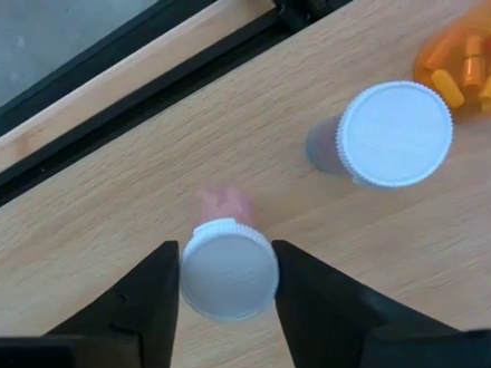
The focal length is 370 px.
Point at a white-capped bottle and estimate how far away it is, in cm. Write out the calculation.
Pixel: (228, 269)
Edge pixels: (182, 253), (273, 253)
Size in the image = 273 − 182 = 91 px
Real size ≈ 2.3 cm
Distance = focal length × real size ÷ size in the image = 370 × 2.3 ÷ 91 = 9.4 cm
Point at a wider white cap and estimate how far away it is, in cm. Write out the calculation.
Pixel: (395, 133)
Edge pixels: (336, 134), (452, 134)
Size in the image = 452 − 336 = 116 px
Real size ≈ 2.8 cm
Distance = focal length × real size ÷ size in the image = 370 × 2.8 ÷ 116 = 8.9 cm
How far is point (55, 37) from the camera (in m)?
1.04
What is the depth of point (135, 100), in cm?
18.9
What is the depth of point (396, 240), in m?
0.15
